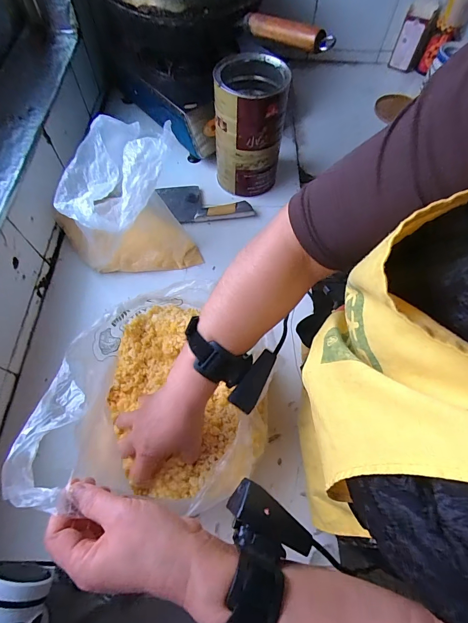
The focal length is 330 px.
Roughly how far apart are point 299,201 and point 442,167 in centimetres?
11.8

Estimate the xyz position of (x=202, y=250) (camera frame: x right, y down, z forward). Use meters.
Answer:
(-0.061, -0.117, 0.632)

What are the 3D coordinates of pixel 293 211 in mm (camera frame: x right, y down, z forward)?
(53, -88, 292)

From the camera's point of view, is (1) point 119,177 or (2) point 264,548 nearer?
(2) point 264,548

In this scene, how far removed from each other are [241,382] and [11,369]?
379 mm

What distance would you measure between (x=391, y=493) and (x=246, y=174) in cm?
58.9

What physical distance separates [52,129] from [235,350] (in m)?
0.559

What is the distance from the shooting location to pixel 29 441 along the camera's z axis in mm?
286

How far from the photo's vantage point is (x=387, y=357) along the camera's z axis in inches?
8.74

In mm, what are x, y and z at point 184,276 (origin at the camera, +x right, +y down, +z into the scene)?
(-90, -64, 605)

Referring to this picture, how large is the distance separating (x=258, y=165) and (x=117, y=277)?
13.17 inches

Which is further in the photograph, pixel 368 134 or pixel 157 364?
pixel 368 134

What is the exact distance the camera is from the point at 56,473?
37.8cm

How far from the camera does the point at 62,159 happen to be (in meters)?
0.625

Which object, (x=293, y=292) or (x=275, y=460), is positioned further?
(x=275, y=460)

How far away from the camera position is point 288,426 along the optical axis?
499mm

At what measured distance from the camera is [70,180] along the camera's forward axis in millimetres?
448

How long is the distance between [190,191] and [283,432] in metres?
0.500

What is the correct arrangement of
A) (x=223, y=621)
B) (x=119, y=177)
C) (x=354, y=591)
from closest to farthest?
1. (x=223, y=621)
2. (x=354, y=591)
3. (x=119, y=177)

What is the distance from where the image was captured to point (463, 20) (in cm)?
78.9

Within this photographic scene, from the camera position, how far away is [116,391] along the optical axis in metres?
0.481

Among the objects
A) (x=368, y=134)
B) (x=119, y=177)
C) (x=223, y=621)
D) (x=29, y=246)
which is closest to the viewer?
(x=223, y=621)

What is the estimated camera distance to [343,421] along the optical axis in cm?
24.0
